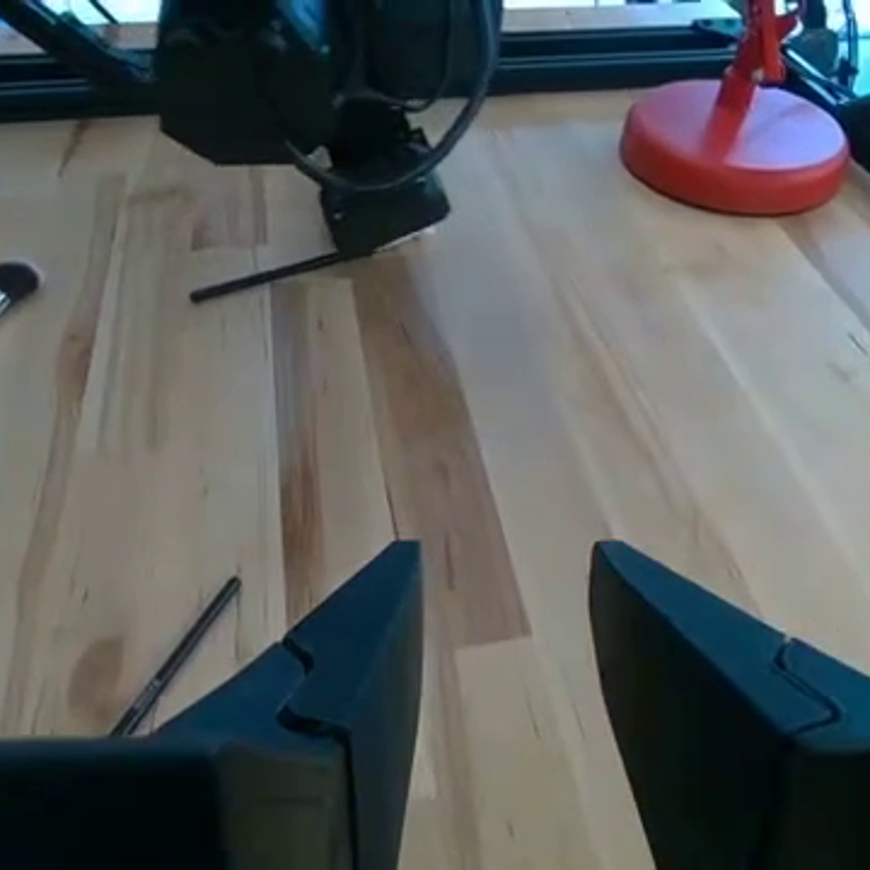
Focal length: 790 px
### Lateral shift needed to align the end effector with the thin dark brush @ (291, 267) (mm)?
97 mm to the left, roughly.

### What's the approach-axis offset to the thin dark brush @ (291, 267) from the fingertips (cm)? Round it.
34 cm ahead.

